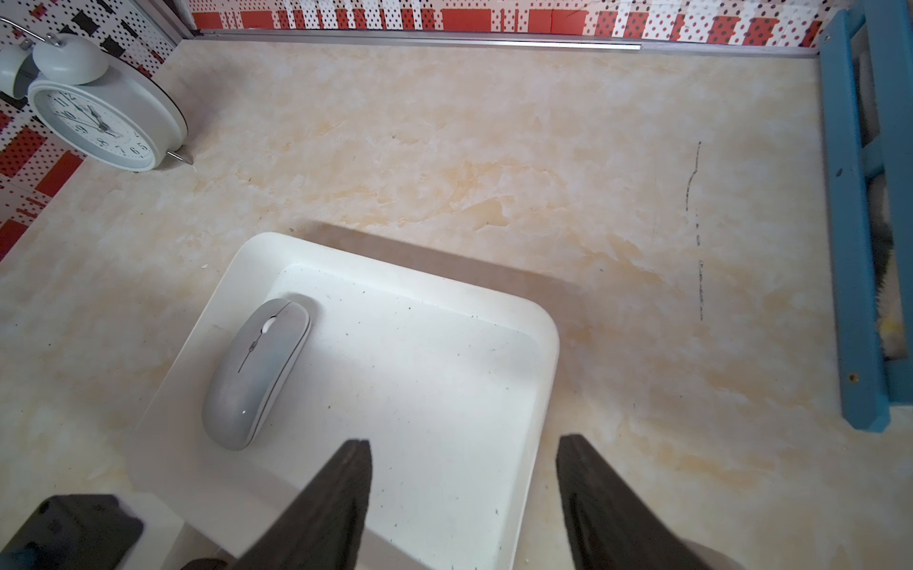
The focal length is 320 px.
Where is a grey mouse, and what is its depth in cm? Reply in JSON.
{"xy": [257, 371], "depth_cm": 24.5}
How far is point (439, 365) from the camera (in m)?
0.242
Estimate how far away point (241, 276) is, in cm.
27.7
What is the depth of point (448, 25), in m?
0.428
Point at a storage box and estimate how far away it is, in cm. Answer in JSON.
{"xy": [445, 395], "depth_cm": 23.4}
